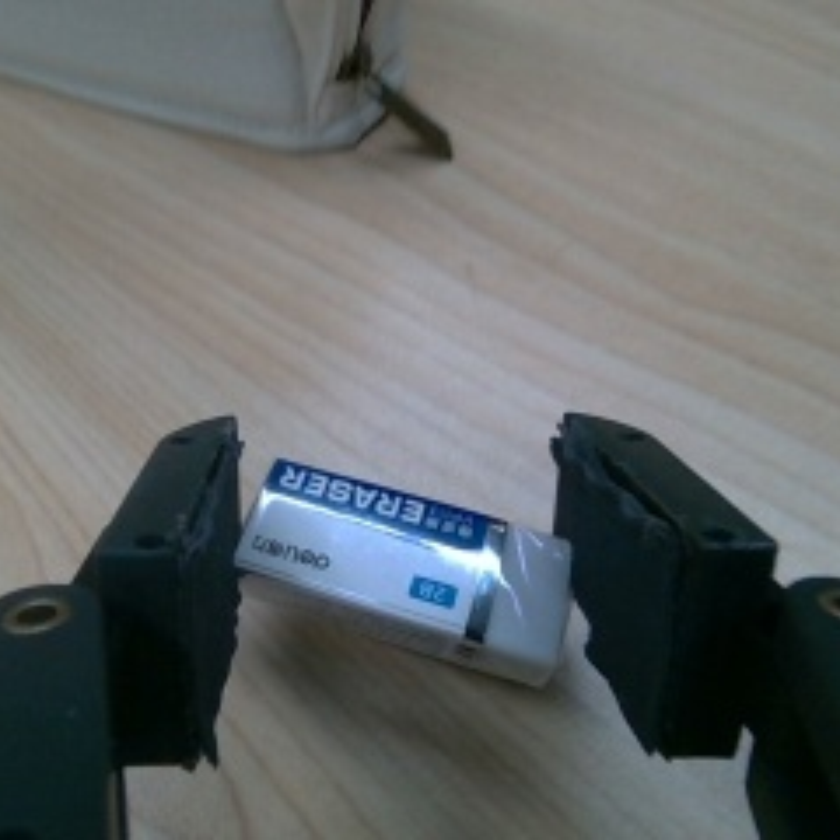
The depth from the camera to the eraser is three inches.
